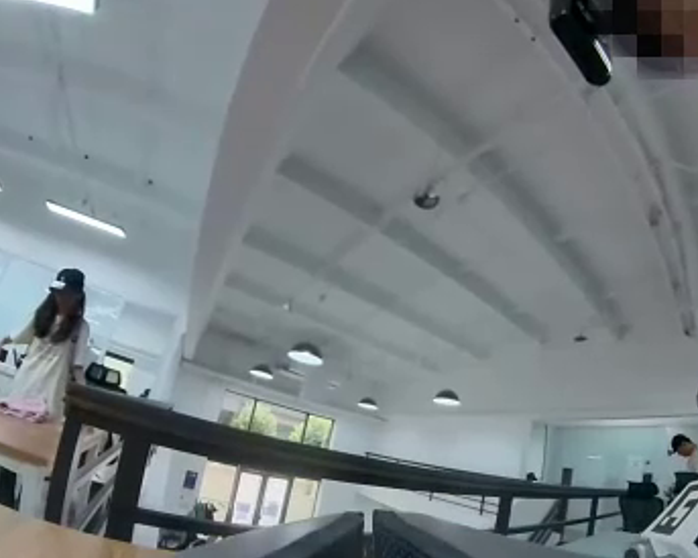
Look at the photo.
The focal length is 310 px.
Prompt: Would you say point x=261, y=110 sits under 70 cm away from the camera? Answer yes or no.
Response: No.

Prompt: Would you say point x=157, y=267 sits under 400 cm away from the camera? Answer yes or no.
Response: No.

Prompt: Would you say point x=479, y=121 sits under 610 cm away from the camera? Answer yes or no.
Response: Yes.

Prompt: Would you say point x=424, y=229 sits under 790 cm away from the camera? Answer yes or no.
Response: Yes.

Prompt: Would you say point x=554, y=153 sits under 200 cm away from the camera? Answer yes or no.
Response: No.

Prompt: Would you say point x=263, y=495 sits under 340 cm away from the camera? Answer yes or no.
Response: No.

